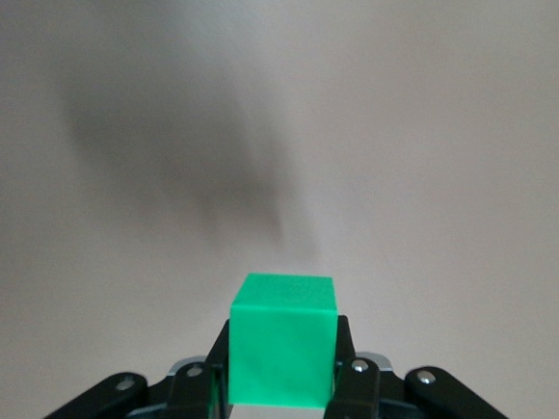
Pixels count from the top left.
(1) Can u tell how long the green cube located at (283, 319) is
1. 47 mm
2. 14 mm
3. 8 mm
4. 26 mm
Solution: 1
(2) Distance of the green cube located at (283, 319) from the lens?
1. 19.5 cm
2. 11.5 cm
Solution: 2
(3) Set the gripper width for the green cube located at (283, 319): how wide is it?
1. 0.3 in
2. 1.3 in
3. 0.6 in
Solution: 2
